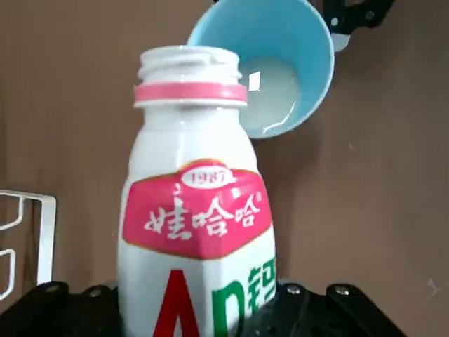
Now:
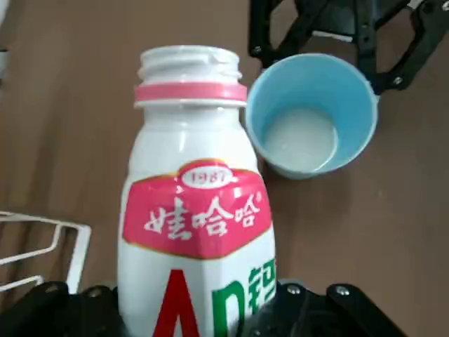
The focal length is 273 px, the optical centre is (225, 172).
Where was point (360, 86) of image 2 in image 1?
[317, 25]
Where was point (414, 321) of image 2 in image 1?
[377, 269]
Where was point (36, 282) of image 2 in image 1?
[10, 257]
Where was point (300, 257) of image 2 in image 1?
hidden
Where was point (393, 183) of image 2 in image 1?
[364, 133]
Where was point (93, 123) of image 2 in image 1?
[39, 85]
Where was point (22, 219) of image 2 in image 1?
out of view
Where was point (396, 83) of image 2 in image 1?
[367, 19]
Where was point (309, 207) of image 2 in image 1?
[275, 164]
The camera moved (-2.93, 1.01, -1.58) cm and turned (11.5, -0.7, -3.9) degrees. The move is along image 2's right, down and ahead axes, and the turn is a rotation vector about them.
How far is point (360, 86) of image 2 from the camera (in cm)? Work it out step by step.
Match in image 1: (317, 25)
Lens distortion: small
Without the rotation = (317, 25) rotated by (-11.5, 0.7, 3.9) degrees = (321, 95)
Shift in x = 321 - 360 = -39 px
Pixels from centre = 321 - 225 = 96 px
Depth = (focal length * move right - pixels from centre * move ahead) / shift = (273 * (-2.93) - 96 * (-1.58)) / (-39) = (-799.89 - (-151.68)) / (-39) = -648.21 / (-39) = 16.6 cm
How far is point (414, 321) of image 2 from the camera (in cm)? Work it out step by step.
Match in image 1: (377, 269)
Lens distortion: small
Without the rotation = (377, 269) rotated by (-11.5, 0.7, 3.9) degrees = (388, 349)
Shift in y = 349 - 321 = 28 px
Pixels from centre = 349 - 172 = 177 px
Depth = (focal length * move down - pixels from centre * move ahead) / shift = (273 * 1.01 - 177 * (-1.58)) / 28 = (275.73 - (-279.66)) / 28 = 555.39 / 28 = 19.8 cm
